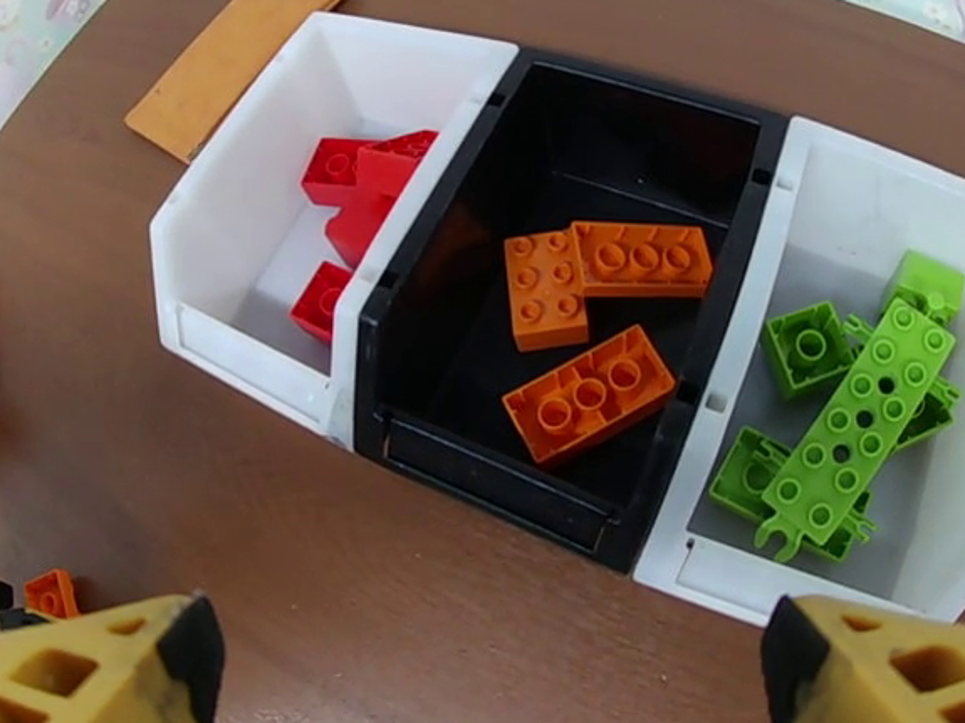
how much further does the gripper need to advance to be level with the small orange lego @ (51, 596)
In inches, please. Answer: ~4.7 inches
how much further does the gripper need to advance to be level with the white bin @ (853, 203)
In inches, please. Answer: ~7.8 inches
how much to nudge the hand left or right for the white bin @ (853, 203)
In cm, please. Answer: Right: 14.1 centimeters
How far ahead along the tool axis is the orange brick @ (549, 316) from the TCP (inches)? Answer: ~8.0 inches
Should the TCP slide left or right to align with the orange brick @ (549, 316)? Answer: Right
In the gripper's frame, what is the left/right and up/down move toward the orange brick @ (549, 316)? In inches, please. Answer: Right: 0.6 inches and down: 2.3 inches
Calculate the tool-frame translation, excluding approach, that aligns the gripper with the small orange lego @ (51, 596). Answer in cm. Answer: Left: 24.1 centimeters and down: 18.2 centimeters
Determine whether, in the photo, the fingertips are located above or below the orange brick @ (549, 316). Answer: Below
